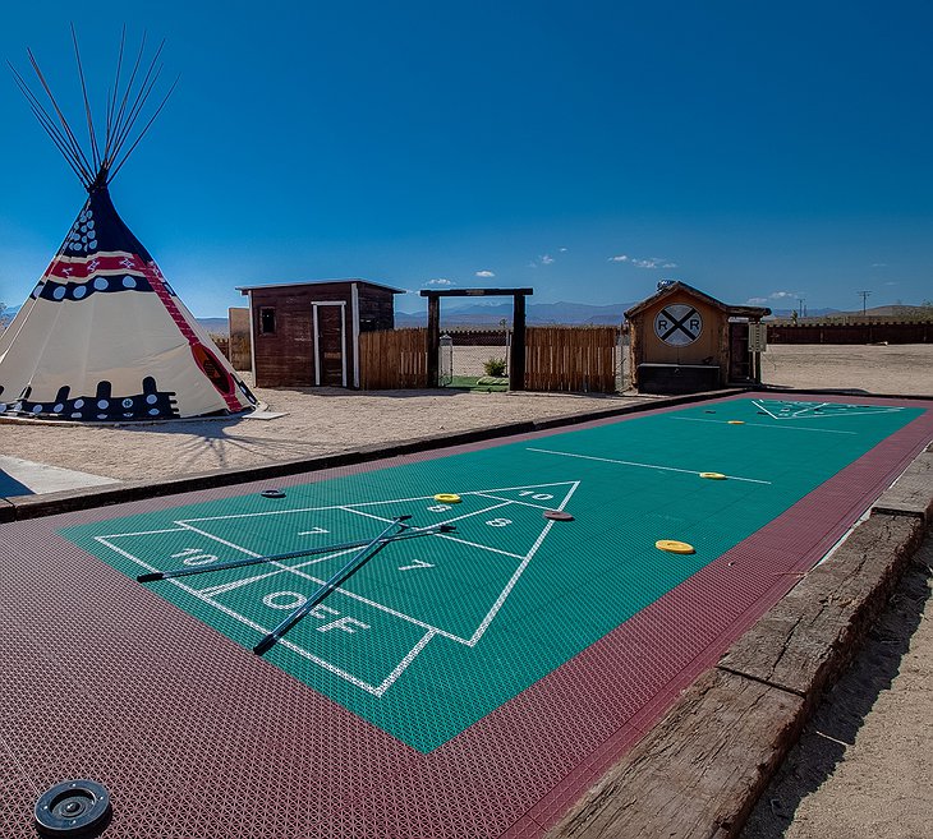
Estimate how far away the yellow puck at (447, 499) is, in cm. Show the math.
Endpoints: (434, 499), (461, 499)
Physical size: about 22.9 cm
Apparent size = 461 - 434 = 27 px
Focal length: about 660 px
Distance = focal length * physical size / apparent size = 660 * 22.9 / 27 = 559.8 cm
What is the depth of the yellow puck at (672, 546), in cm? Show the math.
Endpoints: (655, 543), (695, 550)
Physical size: about 26.7 cm
Apparent size = sqrt((695 - 655)^2 + (550 - 543)^2) = 41 px
Distance = focal length * physical size / apparent size = 660 * 26.7 / 41 = 429.8 cm
